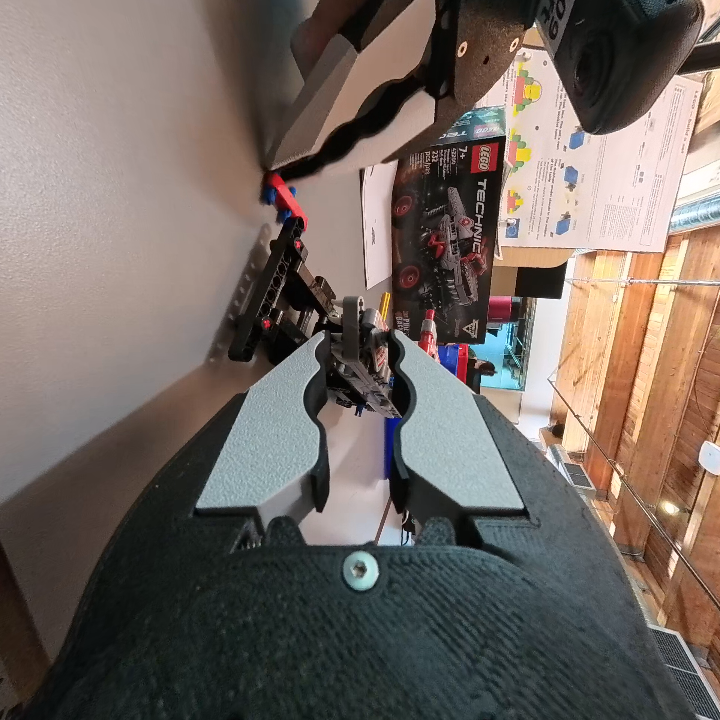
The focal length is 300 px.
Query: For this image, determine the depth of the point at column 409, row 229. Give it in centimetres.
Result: approximately 42.7 centimetres
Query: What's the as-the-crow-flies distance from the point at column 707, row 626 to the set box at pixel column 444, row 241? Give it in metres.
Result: approximately 5.159 metres
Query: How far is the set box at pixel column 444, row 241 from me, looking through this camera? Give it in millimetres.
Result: approximately 418 millimetres
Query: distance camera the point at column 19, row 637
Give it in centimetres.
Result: approximately 8.1 centimetres
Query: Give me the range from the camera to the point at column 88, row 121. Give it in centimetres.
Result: approximately 8.7 centimetres
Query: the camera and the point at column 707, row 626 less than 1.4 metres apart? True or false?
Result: false
